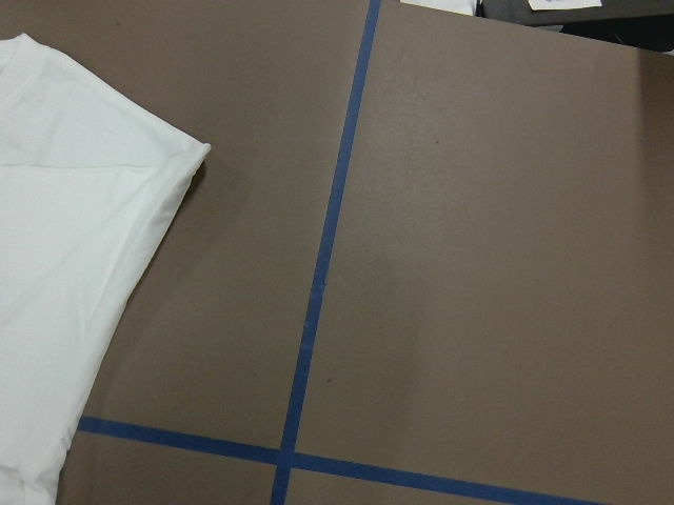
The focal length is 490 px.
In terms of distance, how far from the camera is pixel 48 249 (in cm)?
36.4

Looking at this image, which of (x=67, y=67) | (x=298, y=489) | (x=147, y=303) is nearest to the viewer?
(x=298, y=489)

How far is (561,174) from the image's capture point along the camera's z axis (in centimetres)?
41.3

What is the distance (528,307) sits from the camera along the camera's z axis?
14.94 inches

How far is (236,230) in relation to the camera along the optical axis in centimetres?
38.1

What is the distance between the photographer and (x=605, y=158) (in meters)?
0.42

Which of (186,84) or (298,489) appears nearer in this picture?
(298,489)

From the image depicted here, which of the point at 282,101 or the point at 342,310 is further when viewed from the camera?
the point at 282,101

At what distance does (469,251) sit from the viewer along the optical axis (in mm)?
389

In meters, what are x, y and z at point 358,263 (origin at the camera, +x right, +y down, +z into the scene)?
(0.016, 0.010, 0.380)

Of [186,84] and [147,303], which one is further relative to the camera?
[186,84]

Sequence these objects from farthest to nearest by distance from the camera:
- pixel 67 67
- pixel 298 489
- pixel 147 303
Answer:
pixel 67 67 → pixel 147 303 → pixel 298 489

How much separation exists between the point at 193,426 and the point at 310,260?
14.5 cm

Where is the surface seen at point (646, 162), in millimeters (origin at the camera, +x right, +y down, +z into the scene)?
(268, -77, 422)

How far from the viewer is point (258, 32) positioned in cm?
43.1

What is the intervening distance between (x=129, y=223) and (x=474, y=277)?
27.0 cm

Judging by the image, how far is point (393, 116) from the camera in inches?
16.43

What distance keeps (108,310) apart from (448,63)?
34.7 centimetres

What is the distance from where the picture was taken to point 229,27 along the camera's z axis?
0.43 m

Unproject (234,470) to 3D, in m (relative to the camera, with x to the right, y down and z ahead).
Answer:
(-0.071, 0.151, 0.333)

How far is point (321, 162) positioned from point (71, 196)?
0.20 m

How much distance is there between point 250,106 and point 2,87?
0.666 ft

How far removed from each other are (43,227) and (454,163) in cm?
32.9
